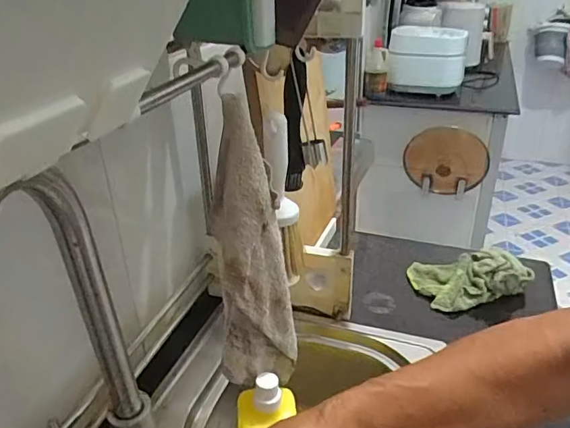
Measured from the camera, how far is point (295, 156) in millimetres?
655

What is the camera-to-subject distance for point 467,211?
81.53 inches

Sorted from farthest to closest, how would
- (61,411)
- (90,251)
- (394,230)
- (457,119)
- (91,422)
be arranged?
(394,230) > (457,119) > (61,411) > (91,422) > (90,251)

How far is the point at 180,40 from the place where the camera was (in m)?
0.46

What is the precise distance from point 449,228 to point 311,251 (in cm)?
151.6

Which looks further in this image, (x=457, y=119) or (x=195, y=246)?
(x=457, y=119)

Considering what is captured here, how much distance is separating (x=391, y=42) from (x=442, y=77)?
25.2 centimetres

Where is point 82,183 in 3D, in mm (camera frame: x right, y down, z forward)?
(-246, -36, 592)

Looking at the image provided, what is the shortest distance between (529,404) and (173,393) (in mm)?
463

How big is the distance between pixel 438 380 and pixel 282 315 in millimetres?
258

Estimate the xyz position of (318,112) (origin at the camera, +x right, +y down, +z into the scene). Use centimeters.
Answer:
(7.2, -22.2, 106.5)

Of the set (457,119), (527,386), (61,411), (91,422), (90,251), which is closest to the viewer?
(527,386)

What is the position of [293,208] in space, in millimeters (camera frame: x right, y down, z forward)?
(11, -7, 608)

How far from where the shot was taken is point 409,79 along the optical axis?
6.404 ft

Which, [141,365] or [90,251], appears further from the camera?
[141,365]

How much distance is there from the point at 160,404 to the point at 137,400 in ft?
0.50

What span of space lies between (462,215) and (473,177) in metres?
0.18

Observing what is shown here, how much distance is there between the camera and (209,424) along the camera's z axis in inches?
26.07

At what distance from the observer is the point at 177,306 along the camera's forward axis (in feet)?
2.53

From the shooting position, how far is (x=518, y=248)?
238.1 centimetres

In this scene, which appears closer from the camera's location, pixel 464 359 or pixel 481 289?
pixel 464 359

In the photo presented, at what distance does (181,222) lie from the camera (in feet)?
2.57

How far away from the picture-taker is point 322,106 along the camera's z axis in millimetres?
1057
